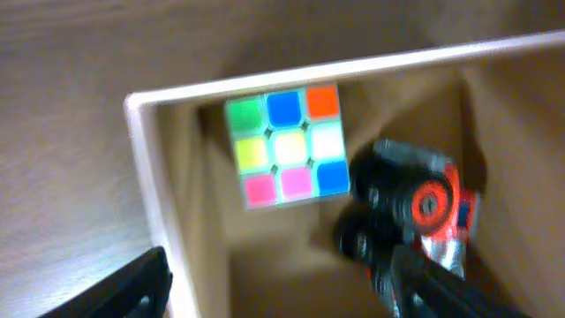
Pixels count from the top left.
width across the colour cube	5.5 centimetres
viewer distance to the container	20.2 centimetres
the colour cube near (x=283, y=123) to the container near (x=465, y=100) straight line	14.5 centimetres
